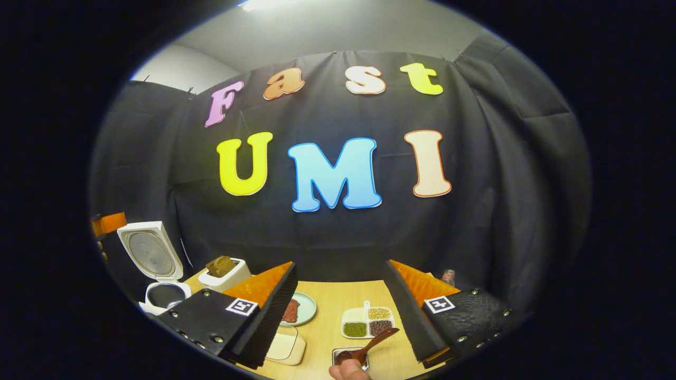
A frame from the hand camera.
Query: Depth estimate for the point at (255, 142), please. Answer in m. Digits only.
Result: 0.628
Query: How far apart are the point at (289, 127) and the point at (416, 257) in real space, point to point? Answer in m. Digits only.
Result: 0.786
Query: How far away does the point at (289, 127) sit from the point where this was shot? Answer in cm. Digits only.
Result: 62.6
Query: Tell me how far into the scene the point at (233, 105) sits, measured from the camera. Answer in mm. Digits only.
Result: 640
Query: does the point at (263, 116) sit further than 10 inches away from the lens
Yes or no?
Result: Yes
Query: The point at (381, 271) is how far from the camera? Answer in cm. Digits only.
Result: 59.4
